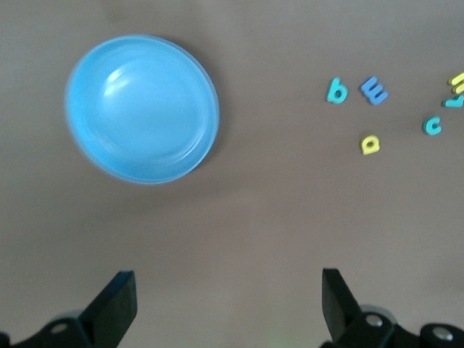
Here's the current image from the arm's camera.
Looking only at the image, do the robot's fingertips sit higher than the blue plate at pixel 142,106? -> No.
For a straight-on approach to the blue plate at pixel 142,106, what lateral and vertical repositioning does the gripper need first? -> 0.138 m to the left, 0.107 m up.
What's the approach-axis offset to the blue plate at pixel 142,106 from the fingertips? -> 0.278 m.
